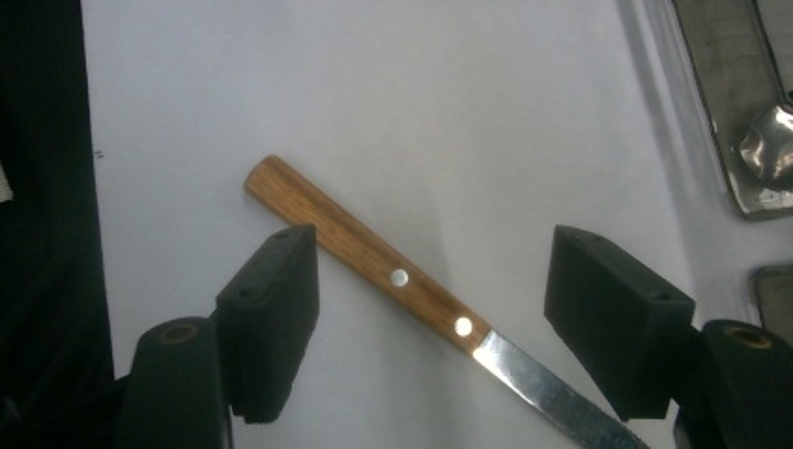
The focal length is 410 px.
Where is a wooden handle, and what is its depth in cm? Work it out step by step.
Location: (275, 184)
Edges: (256, 169), (479, 342)
Apparent size = √((479 - 256)² + (342 - 169)²) = 282 px
True size ≈ 9.8 cm
Depth = focal length × true size / apparent size = 410 × 9.8 / 282 = 14.2 cm
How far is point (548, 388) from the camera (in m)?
0.150
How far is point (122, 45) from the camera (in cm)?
14.7
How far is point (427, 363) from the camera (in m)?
0.147
